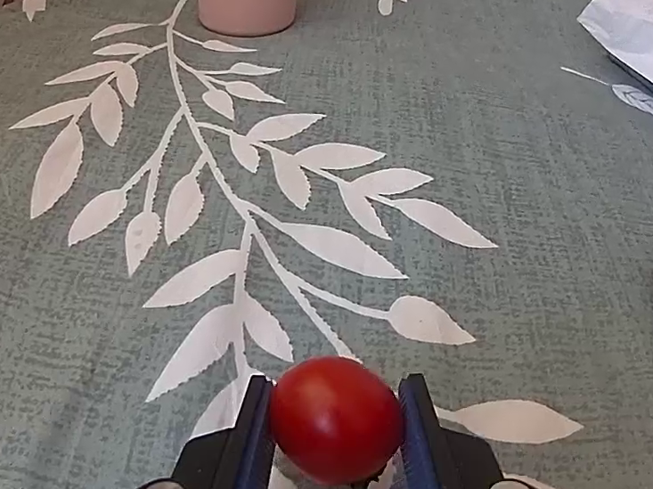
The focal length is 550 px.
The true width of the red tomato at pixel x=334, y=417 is 0.029m.
